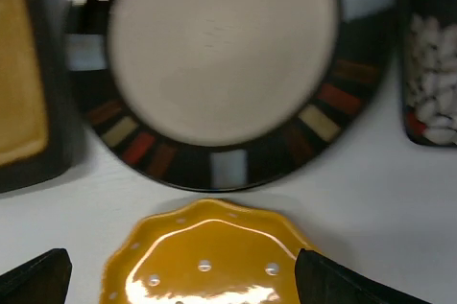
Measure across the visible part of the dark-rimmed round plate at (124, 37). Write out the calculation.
Actual size ≈ 20.6 cm
Edge pixels: (73, 83), (378, 83)
Apparent size = 378 - 73 = 305 px
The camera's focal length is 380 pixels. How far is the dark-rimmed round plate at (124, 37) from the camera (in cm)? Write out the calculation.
Depth = focal length · actual size / apparent size = 380 · 20.6 / 305 = 25.7 cm
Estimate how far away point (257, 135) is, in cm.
25.9
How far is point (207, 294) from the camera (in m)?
0.288
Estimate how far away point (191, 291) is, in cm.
29.1
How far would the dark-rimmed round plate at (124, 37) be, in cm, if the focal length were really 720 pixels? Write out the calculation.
Depth = focal length · actual size / apparent size = 720 · 20.6 / 305 = 48.6 cm
